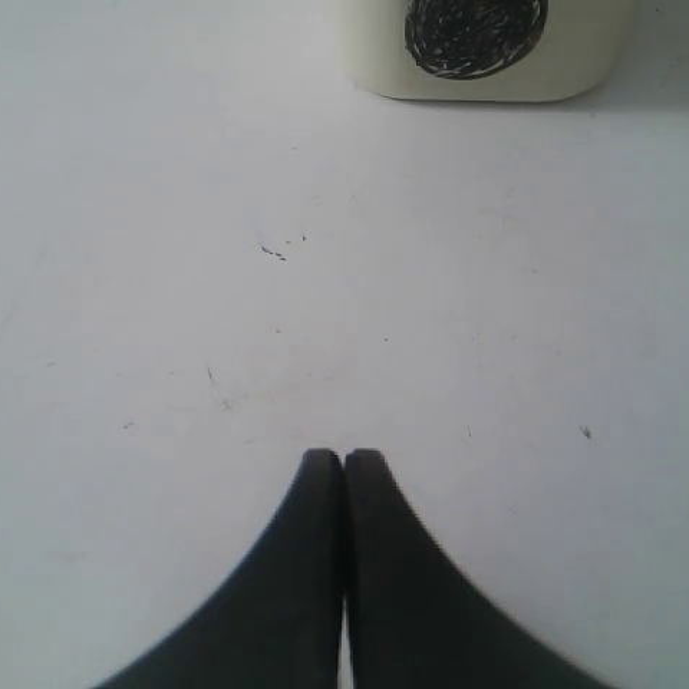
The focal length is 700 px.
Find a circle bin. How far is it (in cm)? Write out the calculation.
Location: (592, 58)
Endpoints: (343, 51), (619, 51)
Span in pixels = 619 - 343 = 276 px
True span ≈ 13.2 cm
Distance = focal length * true span / span in pixels = 700 * 13.2 / 276 = 33.5 cm
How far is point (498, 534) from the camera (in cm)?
20.8
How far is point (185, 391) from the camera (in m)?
0.243
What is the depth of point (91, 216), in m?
0.304
